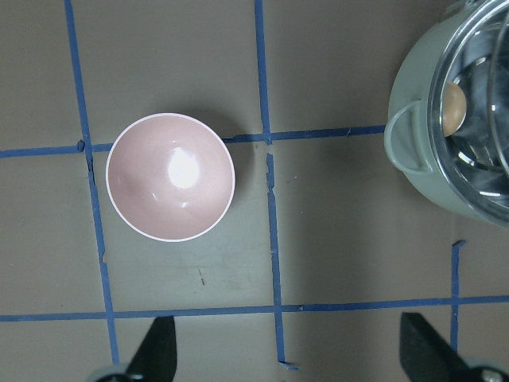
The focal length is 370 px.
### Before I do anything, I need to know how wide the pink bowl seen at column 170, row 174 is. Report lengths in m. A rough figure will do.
0.15 metres.

